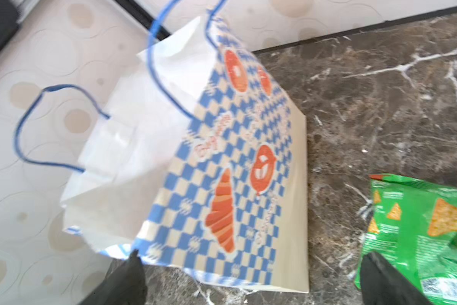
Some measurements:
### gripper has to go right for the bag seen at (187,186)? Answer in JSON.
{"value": false}

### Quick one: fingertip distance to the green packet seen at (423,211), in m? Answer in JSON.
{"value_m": 0.261}

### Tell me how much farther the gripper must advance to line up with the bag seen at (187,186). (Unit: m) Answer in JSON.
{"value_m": 0.106}

